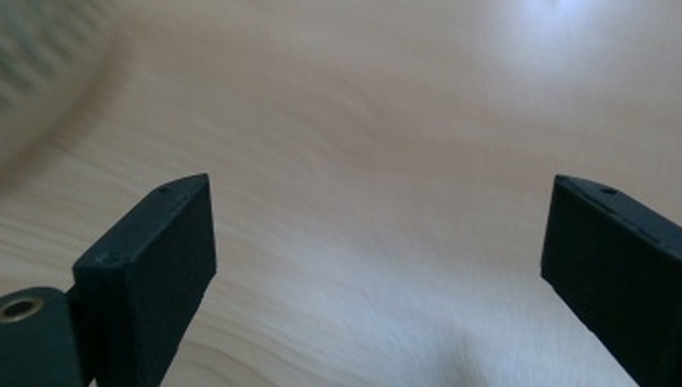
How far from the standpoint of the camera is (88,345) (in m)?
0.067

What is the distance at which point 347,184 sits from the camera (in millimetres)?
176

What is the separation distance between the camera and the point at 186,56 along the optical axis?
215 millimetres

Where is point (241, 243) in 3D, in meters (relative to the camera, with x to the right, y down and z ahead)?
(-0.036, 0.018, 0.163)

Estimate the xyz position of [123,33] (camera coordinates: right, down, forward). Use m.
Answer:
(-0.112, -0.083, 0.224)

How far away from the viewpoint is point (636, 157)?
0.178 metres

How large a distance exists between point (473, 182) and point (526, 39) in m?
0.091

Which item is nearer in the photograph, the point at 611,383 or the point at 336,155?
the point at 611,383

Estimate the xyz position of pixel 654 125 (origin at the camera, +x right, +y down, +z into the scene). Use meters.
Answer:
(0.133, -0.029, 0.186)

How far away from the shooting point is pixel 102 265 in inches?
2.57

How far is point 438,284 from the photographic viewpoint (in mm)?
155

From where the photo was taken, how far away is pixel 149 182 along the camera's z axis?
17.7cm

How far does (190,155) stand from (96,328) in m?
0.125

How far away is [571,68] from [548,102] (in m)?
0.027

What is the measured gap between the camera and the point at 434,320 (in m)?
0.148

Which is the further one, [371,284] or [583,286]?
[371,284]

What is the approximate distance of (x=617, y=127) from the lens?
0.187m

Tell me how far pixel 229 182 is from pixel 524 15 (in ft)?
0.564

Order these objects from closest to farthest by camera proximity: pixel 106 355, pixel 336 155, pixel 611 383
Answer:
pixel 106 355 < pixel 611 383 < pixel 336 155

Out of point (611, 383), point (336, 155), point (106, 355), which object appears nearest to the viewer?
point (106, 355)

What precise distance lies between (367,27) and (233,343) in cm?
16.2

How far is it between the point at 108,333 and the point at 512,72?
19.5cm
